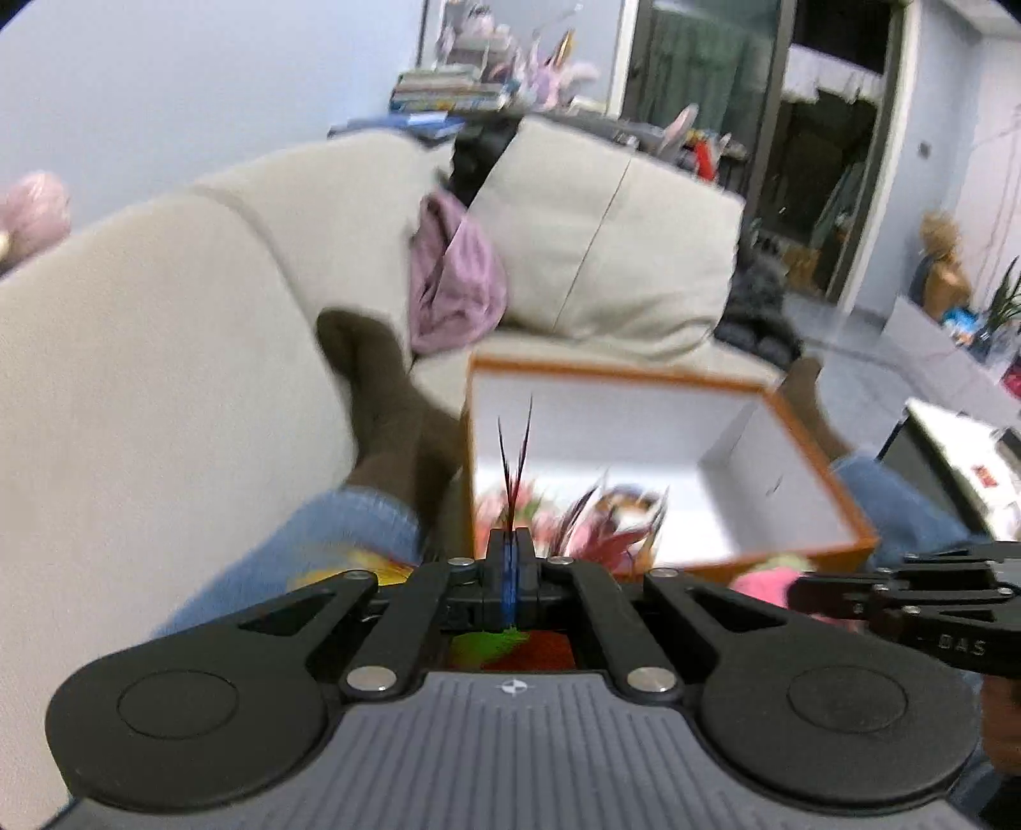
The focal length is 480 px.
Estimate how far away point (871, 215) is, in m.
1.96
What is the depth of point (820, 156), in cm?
246.9
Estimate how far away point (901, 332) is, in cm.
200.0
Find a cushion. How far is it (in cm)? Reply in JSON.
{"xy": [614, 249], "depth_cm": 65.0}
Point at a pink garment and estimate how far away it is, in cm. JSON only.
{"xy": [459, 278], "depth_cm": 59.2}
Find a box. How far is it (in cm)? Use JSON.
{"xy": [746, 485], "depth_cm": 45.1}
